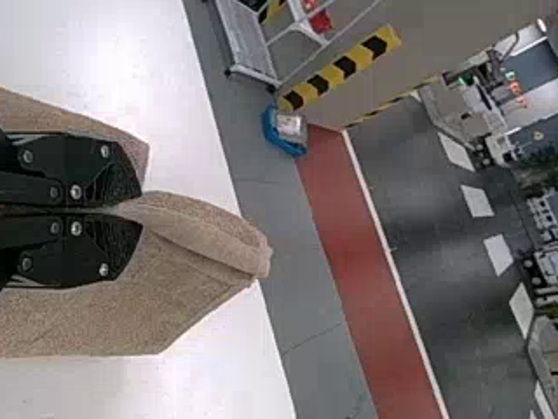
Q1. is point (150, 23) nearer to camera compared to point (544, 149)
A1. yes

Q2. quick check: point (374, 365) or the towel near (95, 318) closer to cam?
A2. towel near (95, 318)

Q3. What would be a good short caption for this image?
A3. Robot gripper with a brown cloth

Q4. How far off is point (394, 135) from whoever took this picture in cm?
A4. 431

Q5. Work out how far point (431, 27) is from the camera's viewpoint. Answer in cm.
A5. 198

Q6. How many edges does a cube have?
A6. A cube has twelve edges.

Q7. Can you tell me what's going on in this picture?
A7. A black gripper is at a brown cloth on a white surface, with a workshop-like space with a red floor stripe and machinery in the background.

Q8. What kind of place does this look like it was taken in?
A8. An industrial workshop or lab

